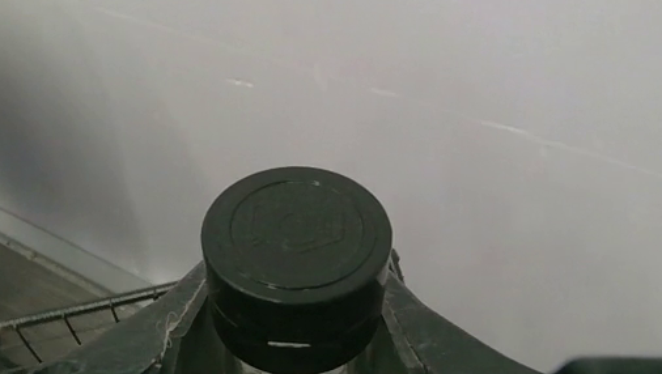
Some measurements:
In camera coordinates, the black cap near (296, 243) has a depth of 9.0 cm.
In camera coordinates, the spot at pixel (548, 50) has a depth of 20.3 cm.
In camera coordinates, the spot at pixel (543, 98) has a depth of 21.5 cm.
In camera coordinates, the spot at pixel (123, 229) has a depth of 43.7 cm.
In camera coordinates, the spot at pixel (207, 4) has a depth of 26.5 cm.
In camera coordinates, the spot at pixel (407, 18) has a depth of 22.2 cm.
